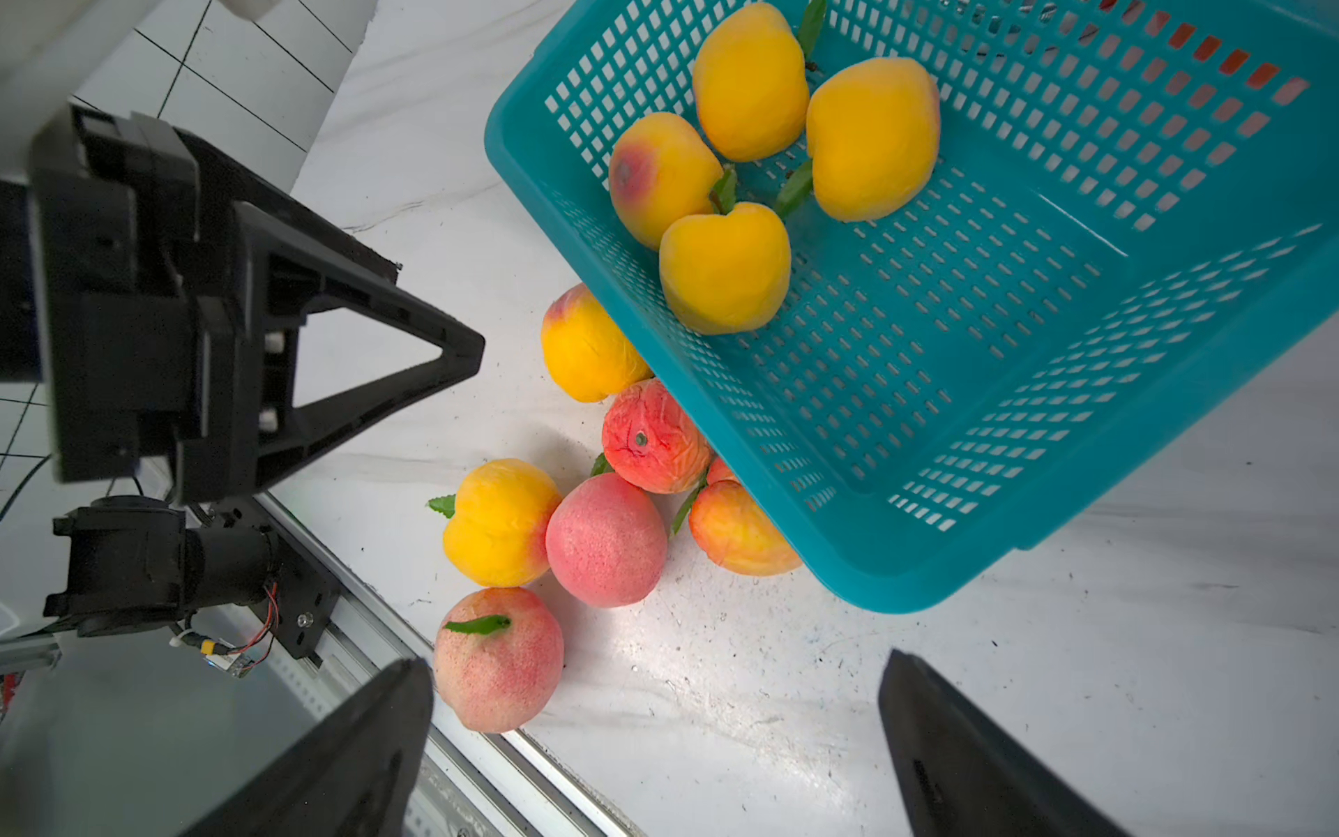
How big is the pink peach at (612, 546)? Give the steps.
True size ≈ 7.1 cm
Opposite edges: (558, 508), (658, 579)
Size in the image = √((658 - 558)² + (579 - 508)²) = 123 px
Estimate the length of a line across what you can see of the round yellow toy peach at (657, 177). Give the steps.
True size ≈ 6.8 cm
Opposite edges: (614, 208), (705, 144)
Size in the image = √((705 - 614)² + (208 - 144)²) = 111 px
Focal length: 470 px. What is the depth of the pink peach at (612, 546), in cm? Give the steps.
Distance from the camera = focal length · true size / size in the image = 470 · 7.1 / 123 = 27.1 cm
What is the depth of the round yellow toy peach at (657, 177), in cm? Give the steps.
Distance from the camera = focal length · true size / size in the image = 470 · 6.8 / 111 = 28.8 cm
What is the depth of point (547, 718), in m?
0.326
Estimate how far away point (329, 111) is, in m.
0.557
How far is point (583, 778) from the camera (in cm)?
30.7
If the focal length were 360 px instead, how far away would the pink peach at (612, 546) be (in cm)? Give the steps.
Distance from the camera = focal length · true size / size in the image = 360 · 7.1 / 123 = 20.8 cm
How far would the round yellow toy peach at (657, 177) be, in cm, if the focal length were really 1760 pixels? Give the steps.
Distance from the camera = focal length · true size / size in the image = 1760 · 6.8 / 111 = 107.8 cm
